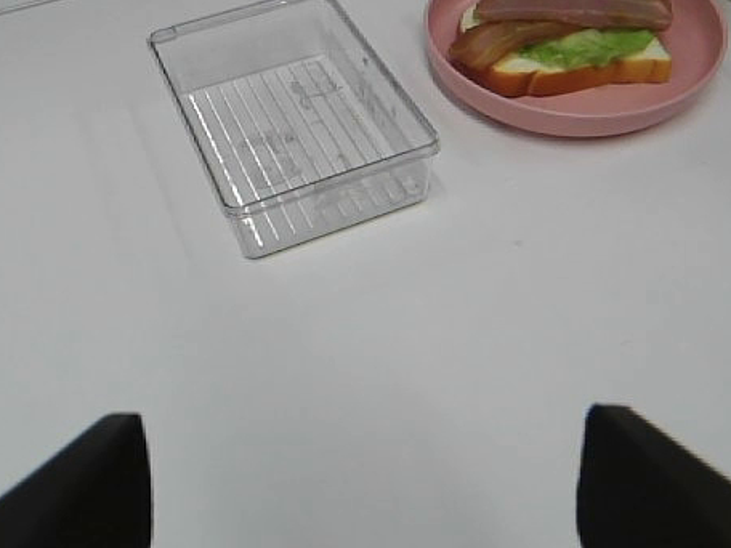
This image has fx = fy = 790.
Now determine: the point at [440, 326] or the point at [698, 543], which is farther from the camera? point at [440, 326]
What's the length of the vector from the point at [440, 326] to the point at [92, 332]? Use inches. 7.6
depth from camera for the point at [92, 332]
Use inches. 17.4
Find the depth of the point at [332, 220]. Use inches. 18.7
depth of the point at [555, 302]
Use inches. 17.5
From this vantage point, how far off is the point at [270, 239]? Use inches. 18.3
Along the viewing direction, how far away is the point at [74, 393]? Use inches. 16.4
